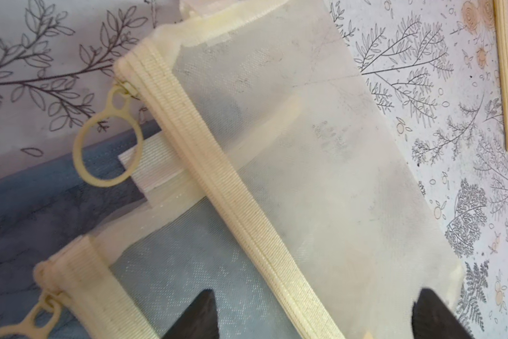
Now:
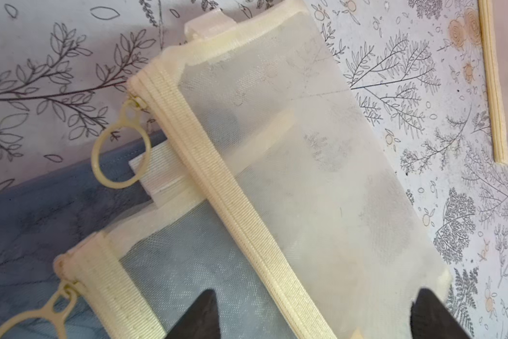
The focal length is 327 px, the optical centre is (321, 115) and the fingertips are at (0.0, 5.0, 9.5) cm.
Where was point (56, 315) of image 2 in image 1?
[37, 331]
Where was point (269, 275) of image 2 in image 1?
[275, 278]
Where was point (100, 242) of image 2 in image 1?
[86, 247]
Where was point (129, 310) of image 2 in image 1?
[121, 322]
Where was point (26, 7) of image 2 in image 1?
out of view
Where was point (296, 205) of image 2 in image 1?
[305, 199]
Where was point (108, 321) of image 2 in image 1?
[98, 334]
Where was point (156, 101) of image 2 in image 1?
[148, 87]
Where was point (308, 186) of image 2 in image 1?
[317, 179]
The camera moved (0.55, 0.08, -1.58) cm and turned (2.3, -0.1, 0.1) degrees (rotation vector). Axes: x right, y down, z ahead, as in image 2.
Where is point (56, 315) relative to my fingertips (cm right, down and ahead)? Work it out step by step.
In image 1: (37, 331)
Lens distortion: small
Without the rotation = (37, 331) rotated by (-2.3, 0.1, -0.1) degrees = (30, 351)
Parallax in y = 351 - 315 = 36 px
Pixels from centre = 351 - 115 = 236 px
Depth = (focal length * move down - pixels from centre * move ahead) / parallax = (327 * 0.08 - 236 * (-1.58)) / 36 = (26.16 - (-372.88)) / 36 = 399.04 / 36 = 11.1 cm
Right of the camera ≈ -9.1 cm
Down from the camera ≈ 6.4 cm
Offset = (right, down, depth) - fingertips = (-9.1, 6.4, 11.1) - (0.0, 5.0, 9.5) = (-9.1, 1.4, 1.6) cm
Is that point where the fingertips would close? no
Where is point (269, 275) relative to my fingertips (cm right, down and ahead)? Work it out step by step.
In image 1: (275, 278)
Lens distortion: small
Without the rotation = (275, 278) rotated by (-2.3, 0.1, -0.1) degrees = (275, 295)
Parallax in y = 295 - 275 = 20 px
Pixels from centre = 295 - 115 = 180 px
Depth = (focal length * move down - pixels from centre * move ahead) / parallax = (327 * 0.08 - 180 * (-1.58)) / 20 = (26.16 - (-284.4)) / 20 = 310.56 / 20 = 15.5 cm
Right of the camera ≈ -2.5 cm
Down from the camera ≈ 7.1 cm
Offset = (right, down, depth) - fingertips = (-2.5, 7.1, 15.5) - (0.0, 5.0, 9.5) = (-2.5, 2.1, 6.0) cm
Is that point where the fingertips would close? no
